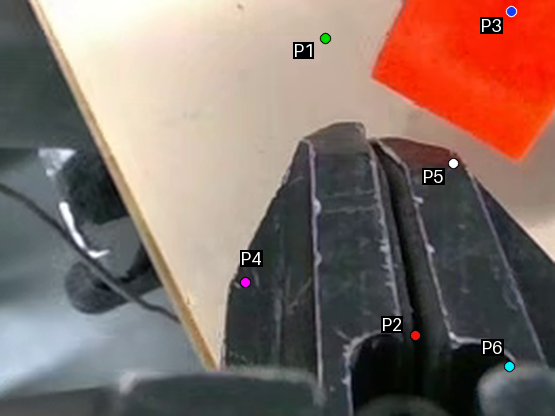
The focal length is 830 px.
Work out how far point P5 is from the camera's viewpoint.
3.3 in
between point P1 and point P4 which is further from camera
Point P1
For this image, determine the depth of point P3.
4.3 in
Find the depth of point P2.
2.6 in
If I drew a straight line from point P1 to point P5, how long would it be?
3.3 in
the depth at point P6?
2.5 in
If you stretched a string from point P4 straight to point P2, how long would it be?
0.6 in
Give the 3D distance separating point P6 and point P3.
2.5 in
